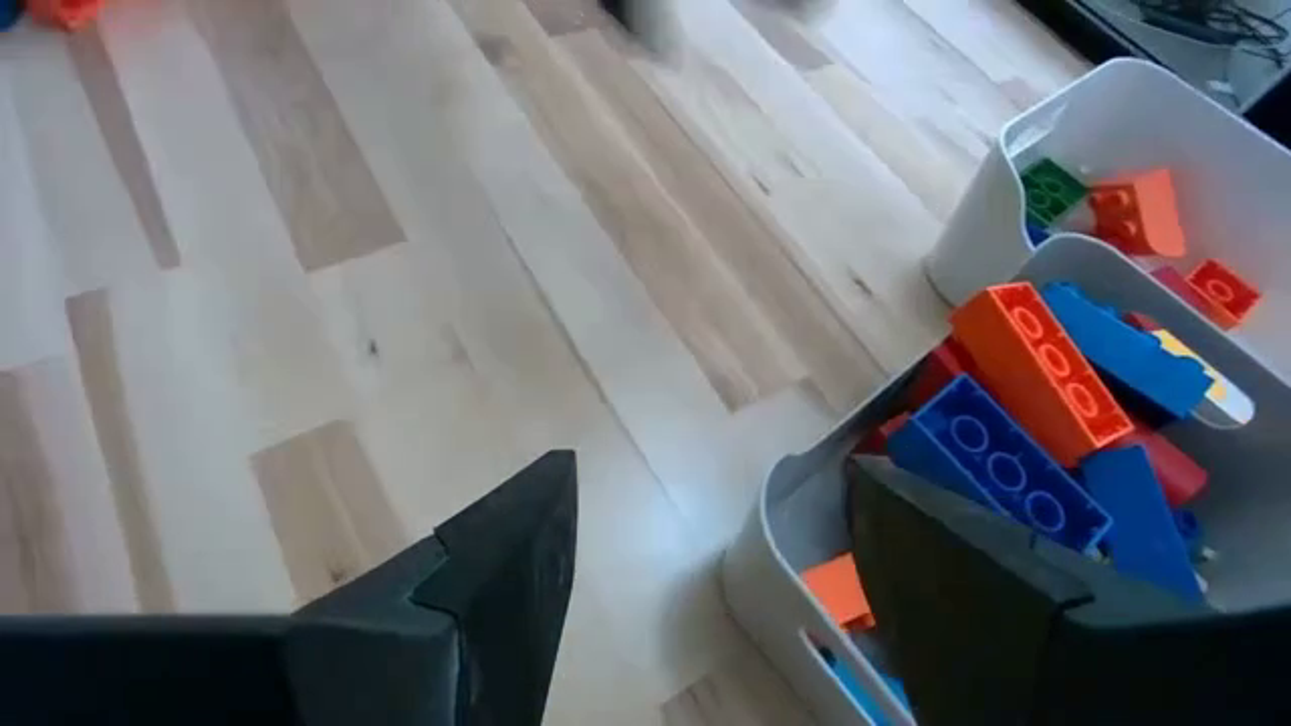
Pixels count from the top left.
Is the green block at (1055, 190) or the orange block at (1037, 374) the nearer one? orange block
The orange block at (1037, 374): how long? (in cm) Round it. 6
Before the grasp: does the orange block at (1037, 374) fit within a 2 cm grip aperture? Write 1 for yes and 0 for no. 0
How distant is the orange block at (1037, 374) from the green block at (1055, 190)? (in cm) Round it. 19
